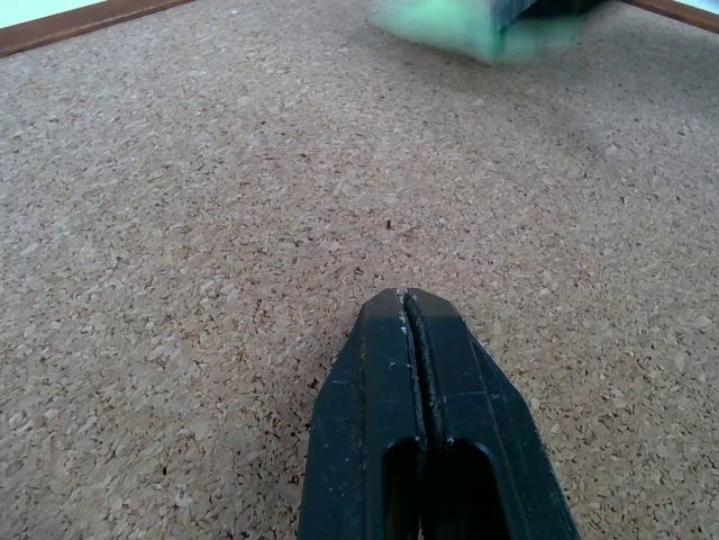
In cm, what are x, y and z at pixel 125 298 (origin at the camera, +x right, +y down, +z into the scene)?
(-6.0, 0.7, 11.2)

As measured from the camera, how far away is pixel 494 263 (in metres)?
0.131

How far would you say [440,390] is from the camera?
0.220 ft

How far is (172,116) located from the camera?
0.158m

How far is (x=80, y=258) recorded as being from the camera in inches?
4.65

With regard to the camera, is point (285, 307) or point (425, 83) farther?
point (425, 83)

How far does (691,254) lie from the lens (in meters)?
0.143

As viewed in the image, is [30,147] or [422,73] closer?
[30,147]

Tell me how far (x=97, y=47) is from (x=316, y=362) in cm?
16.4

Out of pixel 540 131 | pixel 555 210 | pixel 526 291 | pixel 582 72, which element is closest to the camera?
pixel 526 291

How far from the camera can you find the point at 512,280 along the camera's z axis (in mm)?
128

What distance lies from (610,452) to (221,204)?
0.400 feet

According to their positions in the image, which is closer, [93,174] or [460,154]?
[93,174]

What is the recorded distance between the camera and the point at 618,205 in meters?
0.154

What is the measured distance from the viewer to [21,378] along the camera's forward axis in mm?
98

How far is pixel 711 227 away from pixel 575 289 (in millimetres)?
68

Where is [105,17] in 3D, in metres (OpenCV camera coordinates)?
(-0.094, -0.094, 0.160)

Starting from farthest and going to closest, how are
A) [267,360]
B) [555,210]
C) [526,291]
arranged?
[555,210], [526,291], [267,360]

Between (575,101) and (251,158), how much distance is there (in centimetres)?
14.6

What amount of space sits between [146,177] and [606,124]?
183mm

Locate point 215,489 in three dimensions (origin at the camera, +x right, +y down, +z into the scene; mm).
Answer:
(-29, 44, 88)

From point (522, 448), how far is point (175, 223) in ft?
0.355

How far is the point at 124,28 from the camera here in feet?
0.551
